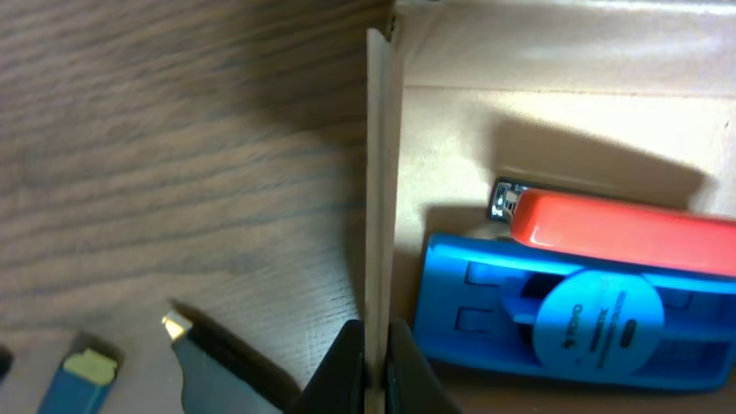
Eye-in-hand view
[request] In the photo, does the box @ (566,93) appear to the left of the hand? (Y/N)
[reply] N
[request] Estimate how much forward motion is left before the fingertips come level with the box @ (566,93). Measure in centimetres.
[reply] 8.4
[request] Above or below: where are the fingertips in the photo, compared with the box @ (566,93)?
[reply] below
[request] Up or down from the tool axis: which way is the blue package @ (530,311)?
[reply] down
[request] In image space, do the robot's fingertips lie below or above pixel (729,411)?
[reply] above
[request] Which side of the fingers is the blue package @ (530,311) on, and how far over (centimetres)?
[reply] 6.1 right
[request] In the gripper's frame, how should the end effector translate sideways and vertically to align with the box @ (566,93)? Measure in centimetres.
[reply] 7.9 right; 4.8 up
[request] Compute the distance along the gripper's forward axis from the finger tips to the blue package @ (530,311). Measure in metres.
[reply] 0.039
